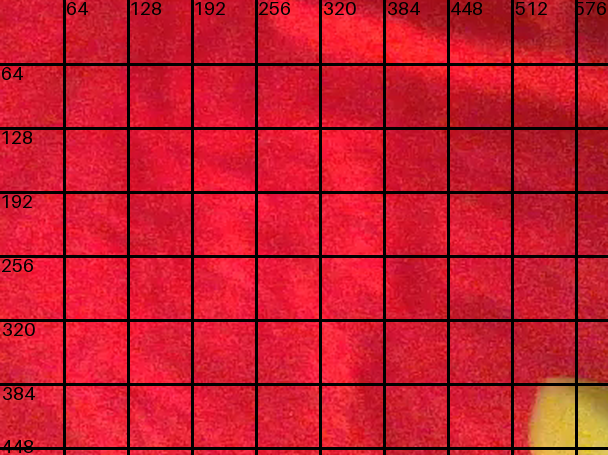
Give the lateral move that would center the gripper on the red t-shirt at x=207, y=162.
That's 11 millimetres left.

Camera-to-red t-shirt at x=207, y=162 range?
Roughly 174 millimetres.

